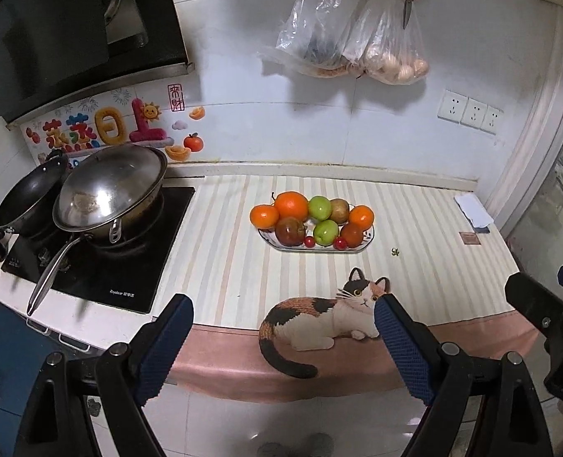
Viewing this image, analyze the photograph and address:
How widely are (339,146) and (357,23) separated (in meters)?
0.374

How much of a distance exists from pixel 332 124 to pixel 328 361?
581mm

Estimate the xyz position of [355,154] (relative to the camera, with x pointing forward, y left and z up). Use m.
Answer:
(0.716, -0.221, 0.222)

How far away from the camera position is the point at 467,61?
438mm

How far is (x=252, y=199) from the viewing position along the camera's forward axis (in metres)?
0.696

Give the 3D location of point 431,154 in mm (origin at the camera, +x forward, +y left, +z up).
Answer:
(690, -485, 236)

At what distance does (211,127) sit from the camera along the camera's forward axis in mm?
659

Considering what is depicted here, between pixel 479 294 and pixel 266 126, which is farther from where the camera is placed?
pixel 266 126

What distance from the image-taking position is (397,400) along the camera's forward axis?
36.71 inches

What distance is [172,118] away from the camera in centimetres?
63.3

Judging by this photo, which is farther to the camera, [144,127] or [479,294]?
[144,127]

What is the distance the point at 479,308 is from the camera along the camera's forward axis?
0.454m

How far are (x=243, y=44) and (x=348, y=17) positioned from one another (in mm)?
257

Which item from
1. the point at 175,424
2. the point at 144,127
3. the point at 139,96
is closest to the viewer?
the point at 139,96

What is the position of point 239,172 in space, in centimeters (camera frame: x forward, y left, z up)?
(76.3, 12.9, 17.2)

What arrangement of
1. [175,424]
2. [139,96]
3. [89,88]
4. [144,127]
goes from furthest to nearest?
[175,424]
[144,127]
[139,96]
[89,88]

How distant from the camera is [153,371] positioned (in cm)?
7.3

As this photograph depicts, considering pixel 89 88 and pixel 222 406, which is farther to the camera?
pixel 222 406

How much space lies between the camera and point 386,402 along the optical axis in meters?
0.933

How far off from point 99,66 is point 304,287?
0.733 meters

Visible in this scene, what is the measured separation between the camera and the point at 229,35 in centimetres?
46.2

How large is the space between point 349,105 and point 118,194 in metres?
0.601

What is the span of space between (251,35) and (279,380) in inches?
28.62
